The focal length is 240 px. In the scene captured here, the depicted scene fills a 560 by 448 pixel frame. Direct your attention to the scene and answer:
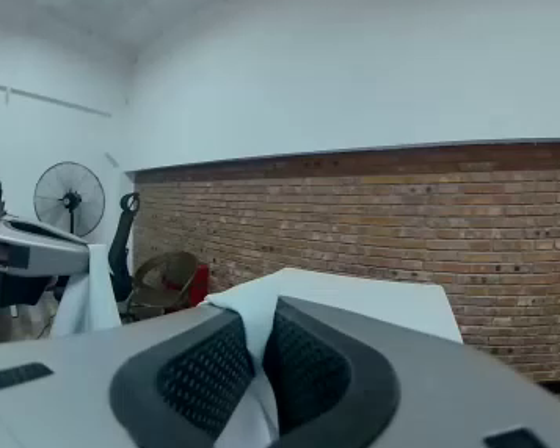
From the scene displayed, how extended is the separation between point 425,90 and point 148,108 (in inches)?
105.03

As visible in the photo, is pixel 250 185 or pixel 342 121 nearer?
pixel 342 121

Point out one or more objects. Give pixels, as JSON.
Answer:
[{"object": "table", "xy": [381, 298]}, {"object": "cloth", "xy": [239, 447]}]

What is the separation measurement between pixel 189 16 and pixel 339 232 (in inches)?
107.11

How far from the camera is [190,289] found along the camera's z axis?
70.92 inches

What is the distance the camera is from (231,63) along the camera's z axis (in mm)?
1600

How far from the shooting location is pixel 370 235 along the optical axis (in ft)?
4.427

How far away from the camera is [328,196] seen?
1.462 meters

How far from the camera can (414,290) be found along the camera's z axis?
3.233 feet

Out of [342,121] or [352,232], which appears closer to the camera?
[342,121]

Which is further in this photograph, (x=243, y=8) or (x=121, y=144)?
(x=121, y=144)

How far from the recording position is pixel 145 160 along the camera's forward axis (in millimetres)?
2266

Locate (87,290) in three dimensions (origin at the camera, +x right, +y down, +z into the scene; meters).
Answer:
(-0.174, 0.068, 0.180)

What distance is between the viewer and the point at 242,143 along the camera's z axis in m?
1.590

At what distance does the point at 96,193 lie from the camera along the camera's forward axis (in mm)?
2047

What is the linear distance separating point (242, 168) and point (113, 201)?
1.982 m

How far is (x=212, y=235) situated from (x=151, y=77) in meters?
2.072

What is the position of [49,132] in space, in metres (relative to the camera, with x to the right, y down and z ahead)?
(-2.596, -0.924, 1.835)
